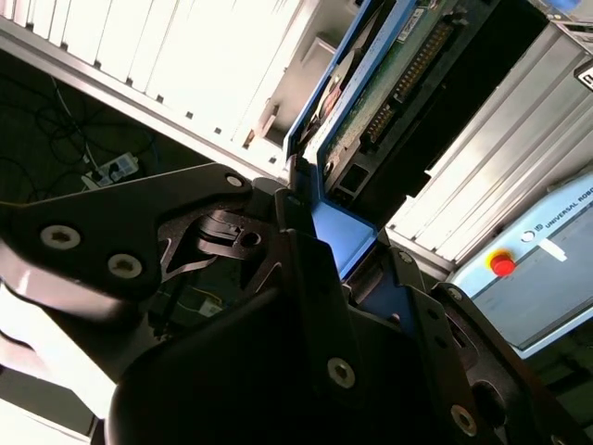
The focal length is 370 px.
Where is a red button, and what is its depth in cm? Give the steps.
Location: (501, 264)
Endpoints: (494, 257), (510, 272)
Size in pixels = sqrt((510 - 494)^2 + (272 - 257)^2) = 22 px
Real size: about 2.9 cm
Distance = focal length * real size / size in pixels = 370 * 2.9 / 22 = 48.8 cm
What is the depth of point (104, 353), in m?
0.06
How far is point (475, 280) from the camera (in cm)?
53.5
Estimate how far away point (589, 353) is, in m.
1.79
